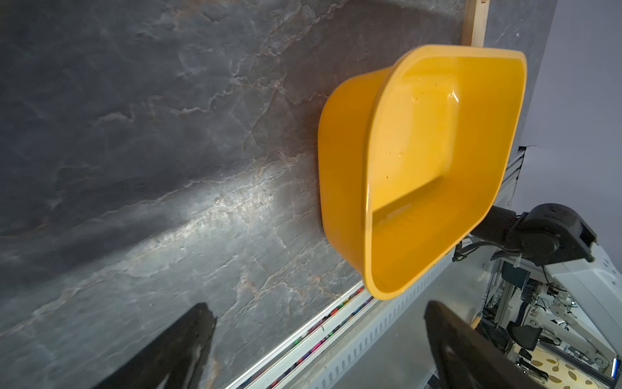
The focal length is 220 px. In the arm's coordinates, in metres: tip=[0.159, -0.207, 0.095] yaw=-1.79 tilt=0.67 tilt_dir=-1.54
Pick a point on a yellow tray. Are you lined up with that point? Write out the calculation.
Yellow tray: pixel (418, 123)
Going straight down, the gripper lands at: (246, 239)
Gap right in the image ≈ 0.196 m
Gap up in the image ≈ 0.068 m
Image right, in the arm's axes = (cos(yaw), sin(yaw)) = (cos(-1.79), sin(-1.79)) = (-0.217, -0.976)
Image up, in the arm's axes = (-sin(yaw), cos(yaw)) = (0.976, -0.217)
Move = gap right × image right + gap up × image up = 0.196 × (-0.217, -0.976) + 0.068 × (0.976, -0.217) = (0.024, -0.206) m
New position = tip + move = (0.159, -0.207) + (0.024, -0.206) = (0.183, -0.413) m
Distance to move = √(0.024² + (-0.206)²) = 0.207 m
Lined up (within 0.02 m)? 0.207 ≥ 0.02, so no
